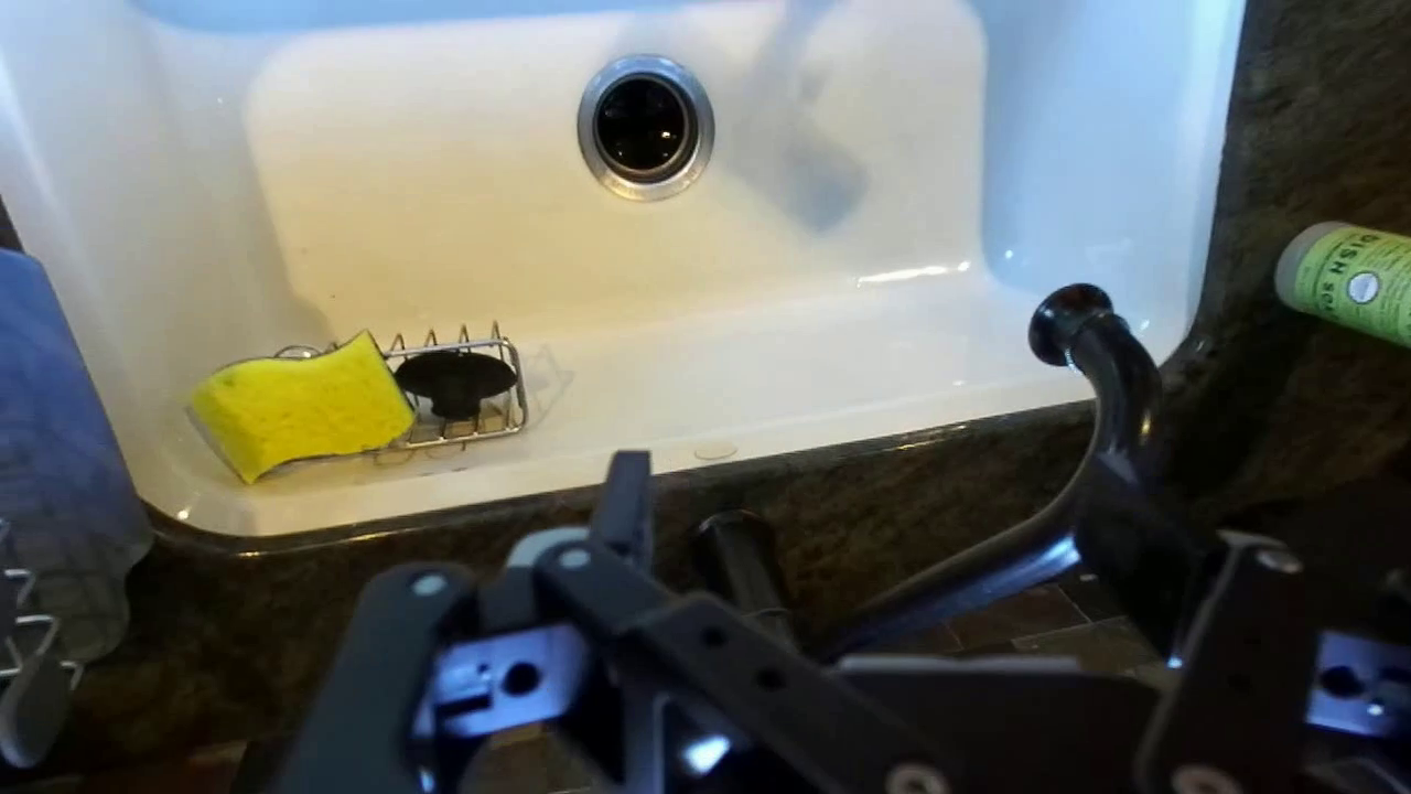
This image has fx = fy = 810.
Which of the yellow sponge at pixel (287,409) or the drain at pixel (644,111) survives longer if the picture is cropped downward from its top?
the yellow sponge
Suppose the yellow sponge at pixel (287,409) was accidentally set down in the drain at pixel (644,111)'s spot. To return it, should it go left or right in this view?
left
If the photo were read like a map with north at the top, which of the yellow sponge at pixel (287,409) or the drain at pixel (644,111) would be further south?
the yellow sponge
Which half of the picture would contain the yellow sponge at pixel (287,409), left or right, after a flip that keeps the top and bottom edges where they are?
right
